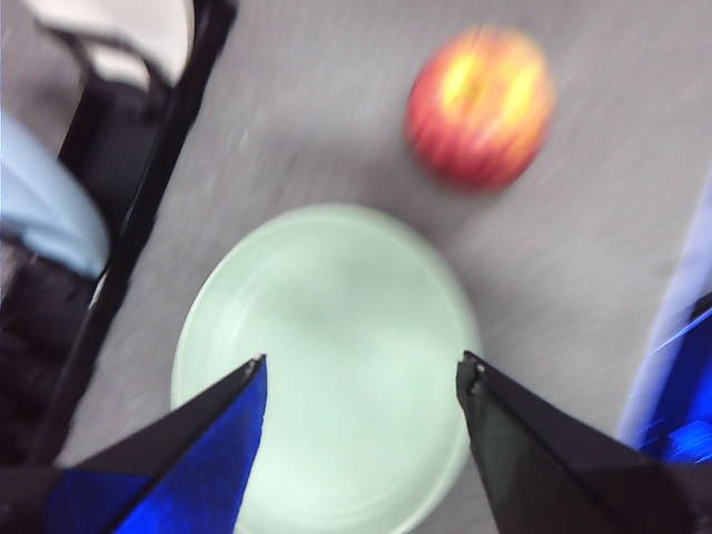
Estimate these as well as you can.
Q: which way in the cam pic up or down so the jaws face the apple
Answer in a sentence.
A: It's up.
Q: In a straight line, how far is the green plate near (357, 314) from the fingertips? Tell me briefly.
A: 0.188 m from the fingertips.
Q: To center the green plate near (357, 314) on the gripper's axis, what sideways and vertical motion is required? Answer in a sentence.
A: It's 0.004 m left and 0.068 m down.
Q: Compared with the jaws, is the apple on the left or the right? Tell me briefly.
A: Right, no doubt.
